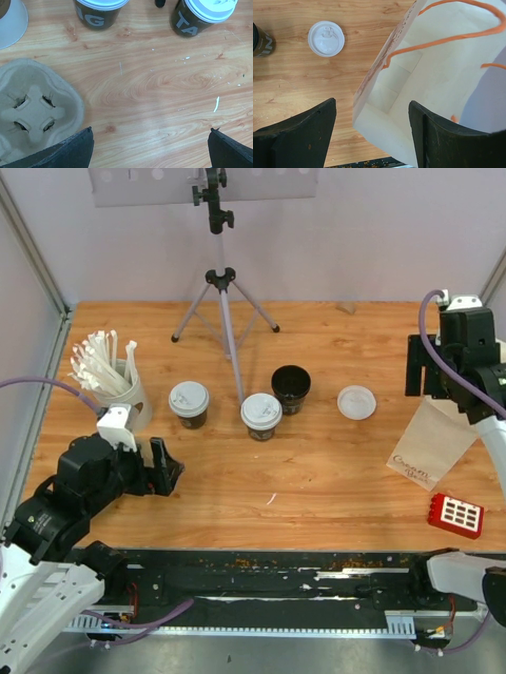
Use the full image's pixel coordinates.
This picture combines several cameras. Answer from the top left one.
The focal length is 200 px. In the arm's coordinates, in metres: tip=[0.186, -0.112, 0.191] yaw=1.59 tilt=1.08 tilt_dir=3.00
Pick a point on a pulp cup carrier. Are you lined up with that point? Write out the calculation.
Pulp cup carrier: at (22, 107)
Where the gripper would land if lowered vertically: (117, 137)
Gap right in the image ≈ -0.128 m
Gap up in the image ≈ 0.034 m
Image right, in the arm's axes = (cos(yaw), sin(yaw)) = (cos(1.59), sin(1.59)) = (-0.019, 1.000)
Image up, in the arm's axes = (-sin(yaw), cos(yaw)) = (-1.000, -0.019)
Move = gap right × image right + gap up × image up = -0.128 × (-0.019, 1.000) + 0.034 × (-1.000, -0.019) = (-0.032, -0.129) m
Goal = tip + move = (0.186, -0.112) + (-0.032, -0.129) = (0.154, -0.241) m
Length of the move = √((-0.032)² + (-0.129)²) = 0.133 m
Lined up (within 0.02 m)? 0.133 ≥ 0.02, so no
